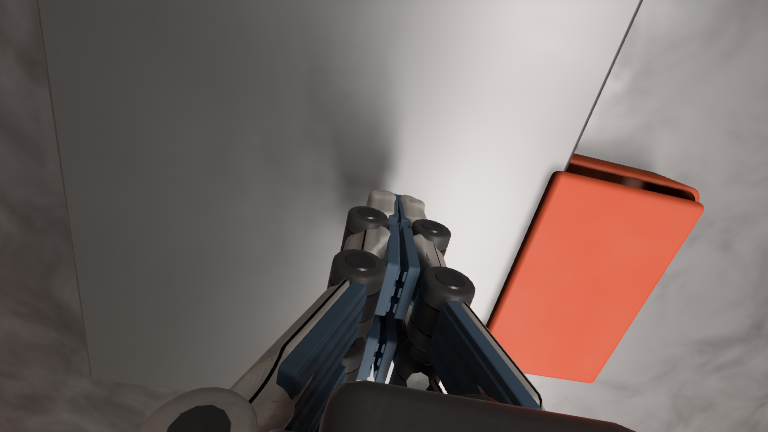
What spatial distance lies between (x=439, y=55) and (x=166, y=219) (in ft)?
0.547

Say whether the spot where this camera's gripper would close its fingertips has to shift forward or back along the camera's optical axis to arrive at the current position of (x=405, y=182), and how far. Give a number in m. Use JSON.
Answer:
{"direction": "forward", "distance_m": 0.036}

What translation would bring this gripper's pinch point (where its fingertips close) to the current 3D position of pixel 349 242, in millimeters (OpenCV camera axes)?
(-12, -9, -33)

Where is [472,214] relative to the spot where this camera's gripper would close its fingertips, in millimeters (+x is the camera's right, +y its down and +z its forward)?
(48, -19, 44)

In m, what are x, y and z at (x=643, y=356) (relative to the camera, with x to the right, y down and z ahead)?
(0.218, 0.118, 0.291)

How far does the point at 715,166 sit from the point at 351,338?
10.69 inches

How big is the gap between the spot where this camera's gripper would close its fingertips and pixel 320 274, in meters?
0.071

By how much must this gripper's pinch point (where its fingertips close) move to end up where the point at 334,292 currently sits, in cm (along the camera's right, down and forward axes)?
(-1.2, 0.0, -6.8)

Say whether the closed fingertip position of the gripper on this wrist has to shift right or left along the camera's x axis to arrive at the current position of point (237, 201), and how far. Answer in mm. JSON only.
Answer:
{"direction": "left", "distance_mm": 80}

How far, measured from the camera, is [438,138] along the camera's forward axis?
175mm

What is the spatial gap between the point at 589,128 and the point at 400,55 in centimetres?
13.5

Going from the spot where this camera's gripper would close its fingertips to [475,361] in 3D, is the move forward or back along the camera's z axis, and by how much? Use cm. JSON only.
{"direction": "back", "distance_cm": 7.4}

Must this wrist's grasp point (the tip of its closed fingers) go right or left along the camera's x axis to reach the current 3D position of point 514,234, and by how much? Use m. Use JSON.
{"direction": "right", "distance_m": 0.074}

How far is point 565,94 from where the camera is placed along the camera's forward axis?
0.168 m

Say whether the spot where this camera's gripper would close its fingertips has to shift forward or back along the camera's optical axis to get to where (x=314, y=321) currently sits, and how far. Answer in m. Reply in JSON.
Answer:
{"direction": "back", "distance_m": 0.078}

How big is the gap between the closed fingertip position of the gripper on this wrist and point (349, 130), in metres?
0.068

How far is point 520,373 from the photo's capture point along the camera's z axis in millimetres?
71

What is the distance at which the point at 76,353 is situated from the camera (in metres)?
0.293

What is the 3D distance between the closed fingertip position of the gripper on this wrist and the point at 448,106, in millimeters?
80

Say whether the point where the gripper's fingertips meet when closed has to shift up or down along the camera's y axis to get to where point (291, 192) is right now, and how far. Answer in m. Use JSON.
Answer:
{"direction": "up", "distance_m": 0.031}
